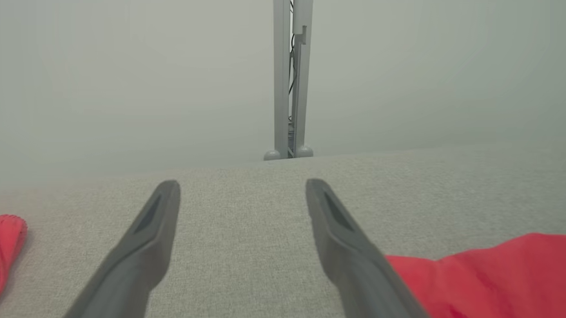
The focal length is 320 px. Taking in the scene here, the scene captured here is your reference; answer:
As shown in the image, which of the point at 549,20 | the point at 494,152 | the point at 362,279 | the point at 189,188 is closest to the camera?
the point at 362,279

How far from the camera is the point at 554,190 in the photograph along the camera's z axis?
14.12 inches

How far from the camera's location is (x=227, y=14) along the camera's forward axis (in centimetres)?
58.0

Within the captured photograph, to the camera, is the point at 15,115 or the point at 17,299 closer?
the point at 17,299

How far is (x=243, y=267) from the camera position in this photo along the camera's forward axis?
0.250 metres

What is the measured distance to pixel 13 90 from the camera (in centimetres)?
57.2

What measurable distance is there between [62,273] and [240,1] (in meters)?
0.518

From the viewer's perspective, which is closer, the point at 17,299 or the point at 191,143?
the point at 17,299

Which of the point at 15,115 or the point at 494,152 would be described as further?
the point at 15,115

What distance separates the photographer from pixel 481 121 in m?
0.778

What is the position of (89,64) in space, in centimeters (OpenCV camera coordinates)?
(-37.4, -18.4, 57.6)

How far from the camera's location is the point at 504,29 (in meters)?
0.680

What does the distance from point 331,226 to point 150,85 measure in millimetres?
622

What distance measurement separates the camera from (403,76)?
0.700 metres

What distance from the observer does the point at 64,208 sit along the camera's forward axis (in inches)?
12.83

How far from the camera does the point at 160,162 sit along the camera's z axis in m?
0.697

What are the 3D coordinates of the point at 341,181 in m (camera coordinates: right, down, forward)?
(0.067, 0.027, 0.377)

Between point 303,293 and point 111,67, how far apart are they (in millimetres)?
571

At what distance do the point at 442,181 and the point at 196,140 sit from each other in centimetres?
49.0

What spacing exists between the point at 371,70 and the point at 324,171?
370mm

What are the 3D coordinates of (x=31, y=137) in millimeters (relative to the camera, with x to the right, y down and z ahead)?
(-543, -48, 622)

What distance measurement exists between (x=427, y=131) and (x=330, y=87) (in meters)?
0.262

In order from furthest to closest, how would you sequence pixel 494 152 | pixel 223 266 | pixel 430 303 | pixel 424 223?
pixel 494 152, pixel 424 223, pixel 223 266, pixel 430 303
